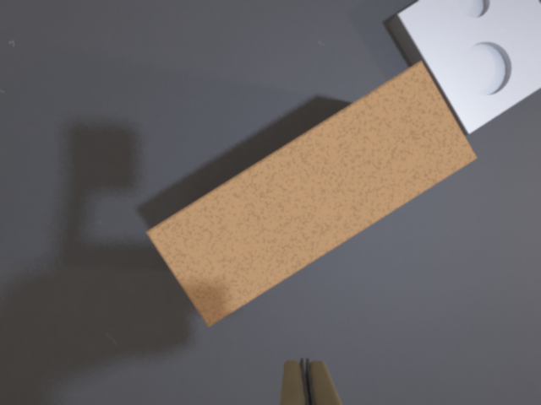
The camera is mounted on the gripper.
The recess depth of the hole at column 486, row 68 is 0.5 cm.
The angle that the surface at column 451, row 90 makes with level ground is 0°.
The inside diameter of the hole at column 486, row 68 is 3.0 cm.
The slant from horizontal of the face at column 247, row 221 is 0°.
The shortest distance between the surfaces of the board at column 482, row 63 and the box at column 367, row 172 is 4.0 cm.
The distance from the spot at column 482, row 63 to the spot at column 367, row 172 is 13.7 cm.
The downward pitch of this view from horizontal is 85°.
